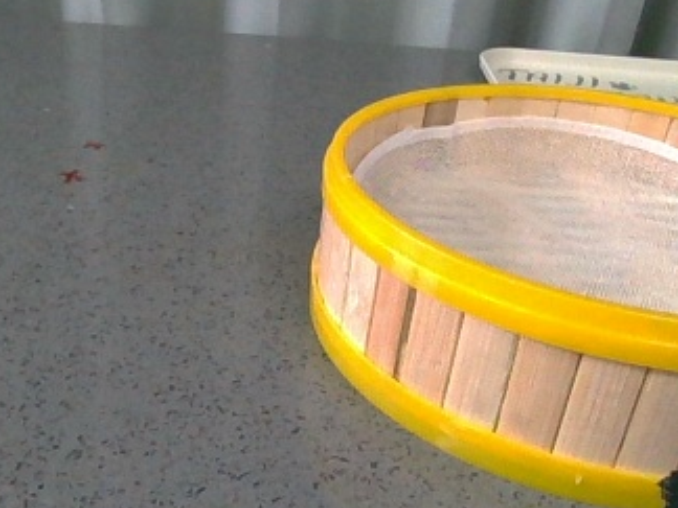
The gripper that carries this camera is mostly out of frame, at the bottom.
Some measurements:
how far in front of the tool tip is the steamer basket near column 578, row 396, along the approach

0.119 m.

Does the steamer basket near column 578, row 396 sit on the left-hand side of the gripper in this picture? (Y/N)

N.

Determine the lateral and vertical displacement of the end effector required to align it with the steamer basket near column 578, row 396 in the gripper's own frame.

0.089 m to the right and 0.069 m down.

